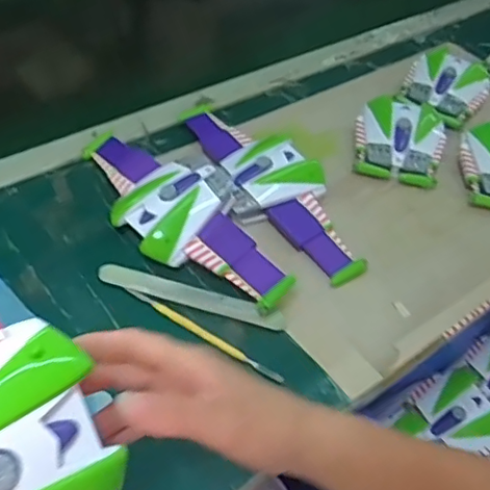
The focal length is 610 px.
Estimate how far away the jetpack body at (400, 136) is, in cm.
71.9
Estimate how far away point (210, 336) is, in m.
0.531
